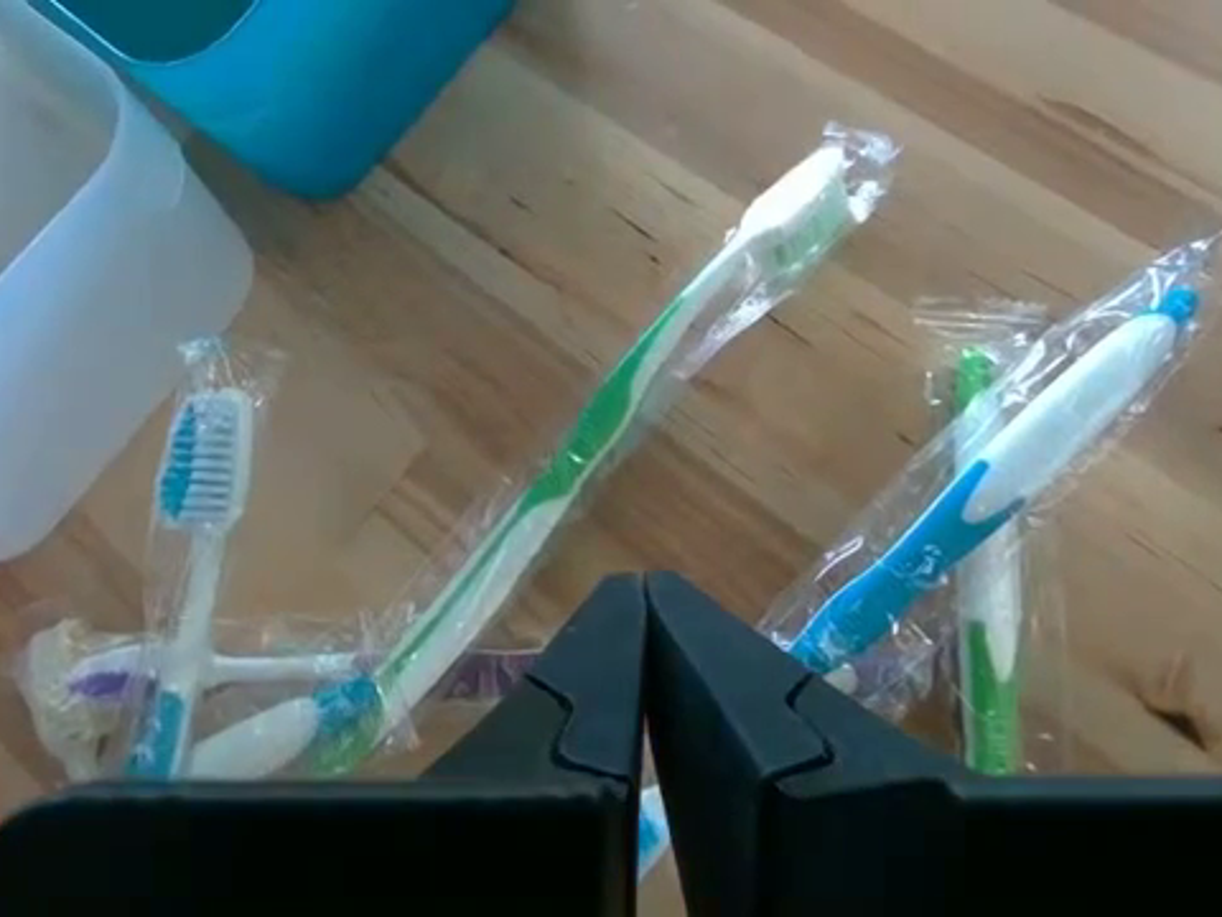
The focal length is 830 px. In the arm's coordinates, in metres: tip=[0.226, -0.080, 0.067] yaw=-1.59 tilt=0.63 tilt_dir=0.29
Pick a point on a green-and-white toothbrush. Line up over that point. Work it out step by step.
Green-and-white toothbrush: pixel (815, 205)
Spot straight below the gripper: (697, 624)
Offset right in the picture: about 0.031 m
Offset up in the picture: about 0.097 m
Picture right, in the arm's axes = (cos(yaw), sin(yaw)) = (cos(-1.59), sin(-1.59)) = (-0.019, -1.000)
Picture up, in the arm's axes = (-sin(yaw), cos(yaw)) = (1.000, -0.019)
Move = offset right * picture right + offset up * picture up = 0.031 * (-0.019, -1.000) + 0.097 * (1.000, -0.019) = (0.096, -0.033) m
Goal = tip + move = (0.226, -0.080) + (0.096, -0.033) = (0.322, -0.113) m
Distance to move = sqrt(0.096^2 + (-0.033)^2) = 0.102 m
Lined up before moving (within 0.02 m)? 0.102 >= 0.02, so no
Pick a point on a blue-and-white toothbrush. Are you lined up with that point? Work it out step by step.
Blue-and-white toothbrush: pixel (1019, 462)
Spot straight below the gripper: (697, 624)
Offset right in the picture: about 0.067 m
Offset up in the picture: about 0.031 m
Picture right, in the arm's axes = (cos(yaw), sin(yaw)) = (cos(-1.59), sin(-1.59)) = (-0.019, -1.000)
Picture up, in the arm's axes = (-sin(yaw), cos(yaw)) = (1.000, -0.019)
Move = offset right * picture right + offset up * picture up = 0.067 * (-0.019, -1.000) + 0.031 * (1.000, -0.019) = (0.030, -0.068) m
Goal = tip + move = (0.226, -0.080) + (0.030, -0.068) = (0.256, -0.148) m
Distance to move = sqrt(0.030^2 + (-0.068)^2) = 0.074 m
Lined up (within 0.02 m)? 0.074 >= 0.02, so no
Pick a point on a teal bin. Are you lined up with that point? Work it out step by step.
Teal bin: pixel (299, 77)
Spot straight below the gripper: (697, 624)
Offset right in the picture: about -0.079 m
Offset up in the picture: about 0.116 m
Picture right, in the arm's axes = (cos(yaw), sin(yaw)) = (cos(-1.59), sin(-1.59)) = (-0.019, -1.000)
Picture up, in the arm's axes = (-sin(yaw), cos(yaw)) = (1.000, -0.019)
Move = offset right * picture right + offset up * picture up = -0.079 * (-0.019, -1.000) + 0.116 * (1.000, -0.019) = (0.118, 0.077) m
Goal = tip + move = (0.226, -0.080) + (0.118, 0.077) = (0.344, -0.003) m
Distance to move = sqrt(0.118^2 + 0.077^2) = 0.141 m
Lined up (within 0.02 m)? 0.141 >= 0.02, so no
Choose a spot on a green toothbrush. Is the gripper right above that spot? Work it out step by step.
Green toothbrush: pixel (991, 574)
Spot straight below the gripper: (697, 624)
Offset right in the picture: about 0.063 m
Offset up in the picture: about 0.010 m
Picture right, in the arm's axes = (cos(yaw), sin(yaw)) = (cos(-1.59), sin(-1.59)) = (-0.019, -1.000)
Picture up, in the arm's axes = (-sin(yaw), cos(yaw)) = (1.000, -0.019)
Move = offset right * picture right + offset up * picture up = 0.063 * (-0.019, -1.000) + 0.010 * (1.000, -0.019) = (0.009, -0.063) m
Goal = tip + move = (0.226, -0.080) + (0.009, -0.063) = (0.235, -0.143) m
Distance to move = sqrt(0.009^2 + (-0.063)^2) = 0.064 m
Lined up (within 0.02 m)? 0.064 >= 0.02, so no
